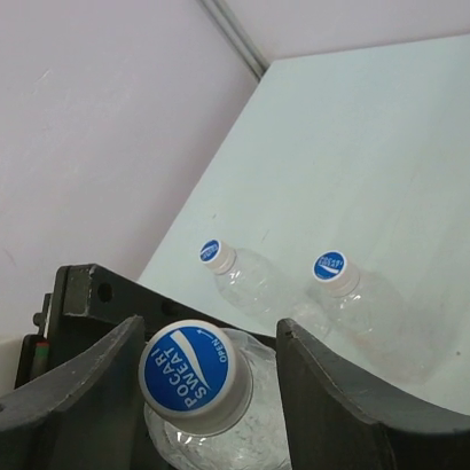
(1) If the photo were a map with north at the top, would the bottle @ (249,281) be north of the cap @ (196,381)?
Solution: Yes.
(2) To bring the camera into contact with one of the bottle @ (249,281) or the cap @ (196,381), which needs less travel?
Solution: The cap.
